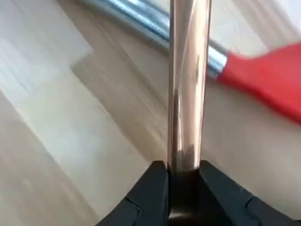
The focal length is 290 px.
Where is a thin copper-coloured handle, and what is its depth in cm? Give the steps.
Location: (187, 67)
Endpoints: (169, 95), (203, 96)
Span in the image = √((203 - 169)² + (96 - 95)²) = 34 px
True span ≈ 1.1 cm
Distance from the camera = focal length · true span / span in the image = 290 · 1.1 / 34 = 9.4 cm
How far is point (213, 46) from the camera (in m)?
0.122
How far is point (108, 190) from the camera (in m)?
0.130
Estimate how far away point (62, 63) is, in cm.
13.0
